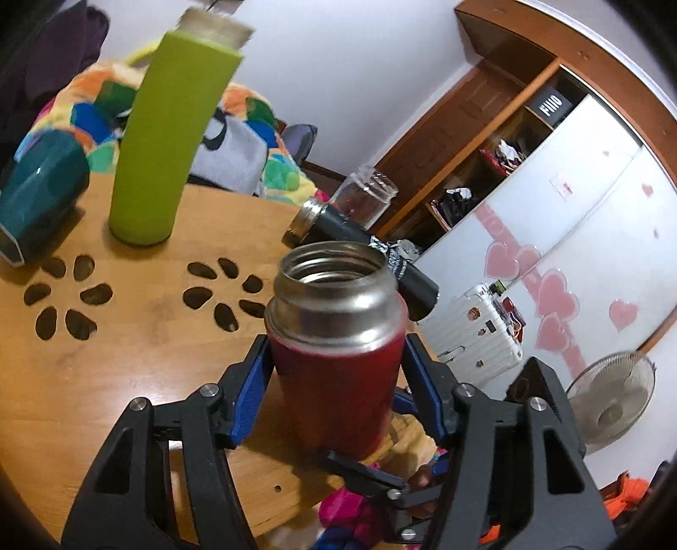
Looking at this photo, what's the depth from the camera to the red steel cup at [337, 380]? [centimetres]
About 8.9 centimetres.
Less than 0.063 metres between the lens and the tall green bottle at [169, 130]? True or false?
false
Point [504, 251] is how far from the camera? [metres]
It's about 1.227 metres away.
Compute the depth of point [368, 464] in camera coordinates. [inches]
It's about 6.6 inches away.
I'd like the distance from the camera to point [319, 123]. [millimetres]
Around 1844 millimetres.
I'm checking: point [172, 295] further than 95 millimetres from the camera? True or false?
true
